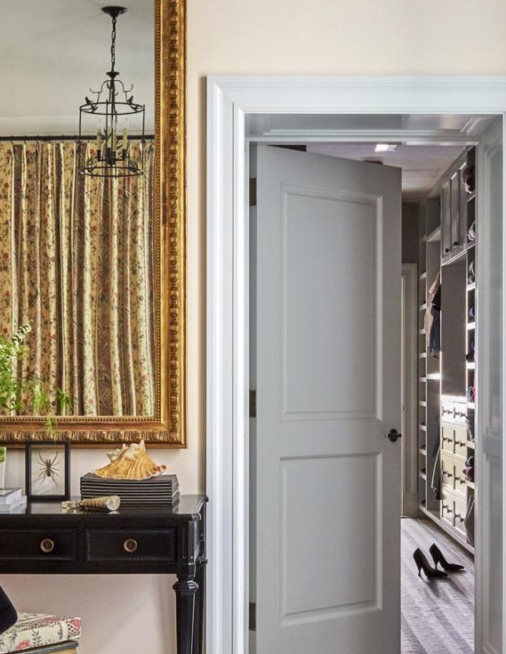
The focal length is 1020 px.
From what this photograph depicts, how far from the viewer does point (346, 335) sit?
4.28 metres

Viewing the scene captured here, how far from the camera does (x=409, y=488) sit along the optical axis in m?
9.44

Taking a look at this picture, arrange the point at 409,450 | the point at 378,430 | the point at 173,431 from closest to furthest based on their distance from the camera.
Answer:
1. the point at 173,431
2. the point at 378,430
3. the point at 409,450

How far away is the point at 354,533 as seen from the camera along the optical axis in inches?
167

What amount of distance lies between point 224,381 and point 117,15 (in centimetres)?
130

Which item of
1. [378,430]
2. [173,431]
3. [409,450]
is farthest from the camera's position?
[409,450]

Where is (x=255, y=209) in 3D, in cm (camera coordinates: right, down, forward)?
(1, -46, 408)

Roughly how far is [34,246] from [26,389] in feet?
1.62

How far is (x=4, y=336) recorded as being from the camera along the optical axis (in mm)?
3526

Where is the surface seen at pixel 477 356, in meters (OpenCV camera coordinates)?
(0.86, 0.11, 3.88)

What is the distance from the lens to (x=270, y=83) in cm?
356

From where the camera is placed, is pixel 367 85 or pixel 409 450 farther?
pixel 409 450

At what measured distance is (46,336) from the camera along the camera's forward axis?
352 cm

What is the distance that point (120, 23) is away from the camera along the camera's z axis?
142 inches

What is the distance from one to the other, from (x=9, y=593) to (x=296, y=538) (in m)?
1.19

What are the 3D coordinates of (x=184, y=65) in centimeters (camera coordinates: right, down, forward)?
(-23, -89, 358)

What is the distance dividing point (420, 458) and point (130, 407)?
6307 millimetres

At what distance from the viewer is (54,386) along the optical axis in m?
3.52

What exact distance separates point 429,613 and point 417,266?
4.83 metres

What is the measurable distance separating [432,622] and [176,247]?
257 centimetres

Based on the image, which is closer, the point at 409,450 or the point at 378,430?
the point at 378,430

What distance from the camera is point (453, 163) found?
7.50 metres

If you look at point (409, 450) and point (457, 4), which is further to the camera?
point (409, 450)
